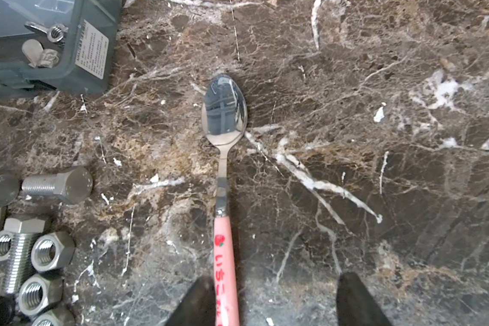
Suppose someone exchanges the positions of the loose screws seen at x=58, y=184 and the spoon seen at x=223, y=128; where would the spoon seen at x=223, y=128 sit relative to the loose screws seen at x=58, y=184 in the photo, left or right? Left
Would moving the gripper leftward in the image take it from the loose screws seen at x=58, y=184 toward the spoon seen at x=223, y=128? No
